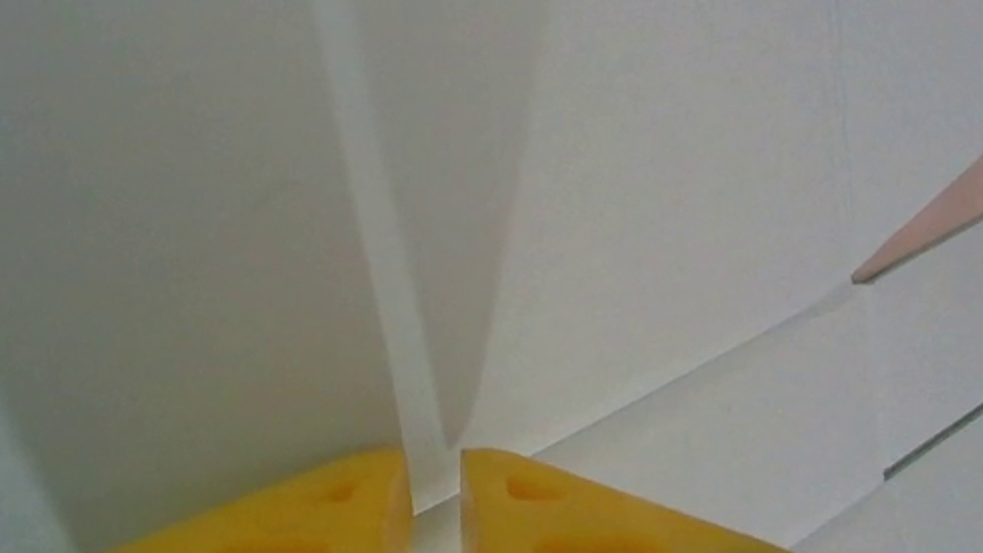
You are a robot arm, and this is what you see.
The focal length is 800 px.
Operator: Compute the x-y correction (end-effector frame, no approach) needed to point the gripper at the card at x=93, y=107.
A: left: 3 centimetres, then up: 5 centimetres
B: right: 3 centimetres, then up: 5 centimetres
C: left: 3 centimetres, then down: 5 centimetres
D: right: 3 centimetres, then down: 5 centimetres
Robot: A
